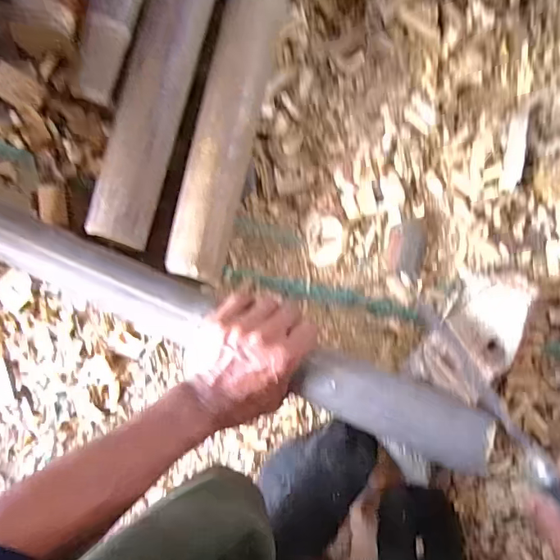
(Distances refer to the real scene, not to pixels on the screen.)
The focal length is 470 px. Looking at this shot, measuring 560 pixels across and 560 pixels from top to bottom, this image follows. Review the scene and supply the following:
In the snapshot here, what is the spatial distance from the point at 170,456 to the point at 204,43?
0.416 meters

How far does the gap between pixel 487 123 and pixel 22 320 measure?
554mm

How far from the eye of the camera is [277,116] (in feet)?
1.831

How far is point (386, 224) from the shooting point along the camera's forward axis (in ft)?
1.757

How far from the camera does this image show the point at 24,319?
0.527 meters

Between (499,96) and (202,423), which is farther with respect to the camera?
(499,96)

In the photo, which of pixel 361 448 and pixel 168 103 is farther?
pixel 168 103

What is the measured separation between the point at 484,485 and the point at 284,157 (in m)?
0.415

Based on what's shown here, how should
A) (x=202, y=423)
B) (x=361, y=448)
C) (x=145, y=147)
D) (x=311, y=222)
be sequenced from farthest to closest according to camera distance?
(x=311, y=222) > (x=145, y=147) > (x=361, y=448) > (x=202, y=423)

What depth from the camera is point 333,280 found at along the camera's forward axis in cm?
52.8

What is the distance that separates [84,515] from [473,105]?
55.2 cm

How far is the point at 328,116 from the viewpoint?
1.835 feet

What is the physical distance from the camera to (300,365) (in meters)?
0.417

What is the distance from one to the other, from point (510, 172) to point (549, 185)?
4.7 cm

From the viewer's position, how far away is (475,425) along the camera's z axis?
0.401m

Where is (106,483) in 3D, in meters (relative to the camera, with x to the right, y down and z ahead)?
(-0.125, 0.147, 0.317)

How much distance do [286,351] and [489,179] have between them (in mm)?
294

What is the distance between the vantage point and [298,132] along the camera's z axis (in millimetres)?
557

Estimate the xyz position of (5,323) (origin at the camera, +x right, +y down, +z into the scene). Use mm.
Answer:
(-312, 52, 525)

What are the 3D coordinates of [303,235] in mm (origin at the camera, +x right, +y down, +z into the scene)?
(26, -44, 541)

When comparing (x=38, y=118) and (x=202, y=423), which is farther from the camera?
(x=38, y=118)

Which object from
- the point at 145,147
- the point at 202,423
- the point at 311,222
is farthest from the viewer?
the point at 311,222

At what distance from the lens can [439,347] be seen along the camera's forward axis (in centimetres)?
47.4
